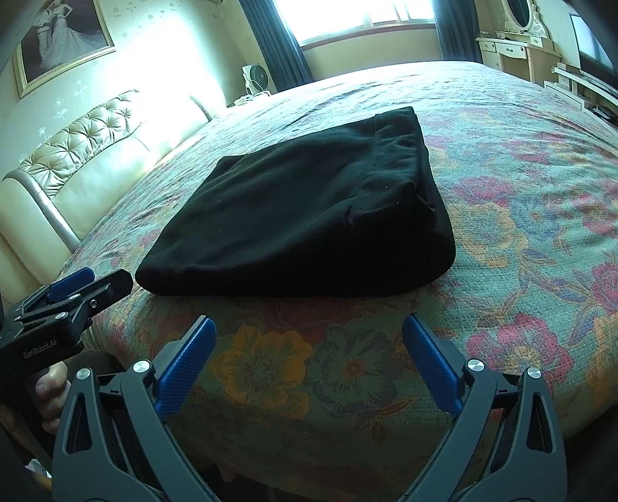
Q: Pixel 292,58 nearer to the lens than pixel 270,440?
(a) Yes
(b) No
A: b
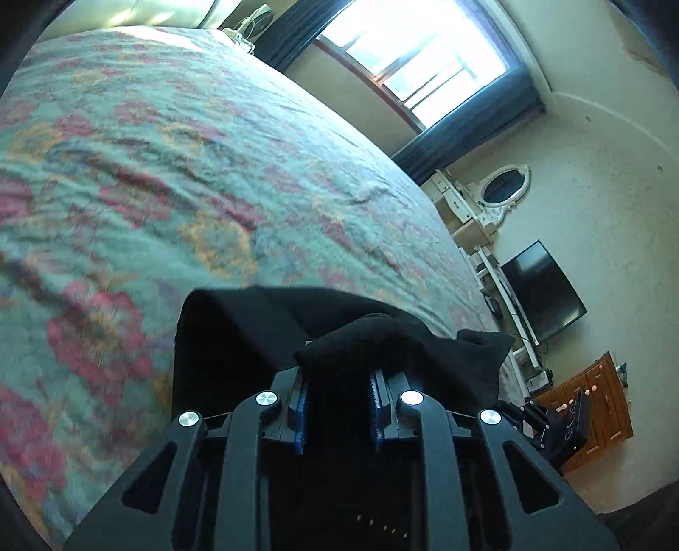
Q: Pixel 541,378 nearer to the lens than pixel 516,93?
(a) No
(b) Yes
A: b
